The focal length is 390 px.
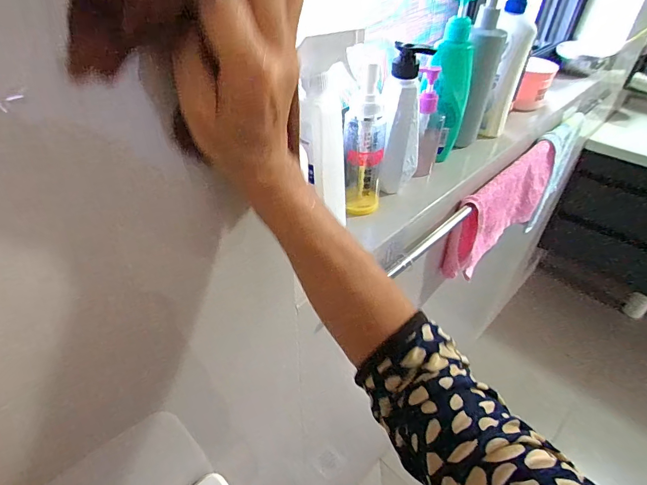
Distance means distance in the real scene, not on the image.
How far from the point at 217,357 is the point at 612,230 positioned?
1.513 meters

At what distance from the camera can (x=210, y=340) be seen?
1.315m

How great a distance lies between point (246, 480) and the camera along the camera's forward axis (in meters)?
1.251

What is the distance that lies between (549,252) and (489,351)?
0.551 m

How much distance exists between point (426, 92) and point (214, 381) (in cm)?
112.9

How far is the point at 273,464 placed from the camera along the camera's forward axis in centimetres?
126.0

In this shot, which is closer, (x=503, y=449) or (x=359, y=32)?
(x=503, y=449)

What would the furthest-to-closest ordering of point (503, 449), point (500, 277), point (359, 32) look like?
1. point (500, 277)
2. point (359, 32)
3. point (503, 449)

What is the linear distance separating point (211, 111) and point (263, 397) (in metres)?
1.240

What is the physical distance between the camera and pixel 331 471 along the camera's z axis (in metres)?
1.219

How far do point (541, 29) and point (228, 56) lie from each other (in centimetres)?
125.1

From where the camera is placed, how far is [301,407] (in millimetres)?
1269

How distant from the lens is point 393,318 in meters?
0.295

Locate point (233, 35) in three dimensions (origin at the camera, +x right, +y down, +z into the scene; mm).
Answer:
(-41, -94, 181)

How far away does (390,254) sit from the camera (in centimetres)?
56.0

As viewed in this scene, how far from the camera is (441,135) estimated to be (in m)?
0.657

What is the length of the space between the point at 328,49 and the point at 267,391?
1147 mm

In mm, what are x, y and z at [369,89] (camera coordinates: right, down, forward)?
(55, -186, 485)

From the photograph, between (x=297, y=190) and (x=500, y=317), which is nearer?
(x=297, y=190)

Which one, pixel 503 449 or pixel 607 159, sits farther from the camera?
pixel 607 159

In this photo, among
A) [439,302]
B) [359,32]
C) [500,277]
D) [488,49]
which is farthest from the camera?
[439,302]

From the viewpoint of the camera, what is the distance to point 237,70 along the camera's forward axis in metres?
0.191

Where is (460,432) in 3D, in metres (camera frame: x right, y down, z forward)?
(0.087, 0.121, 0.250)
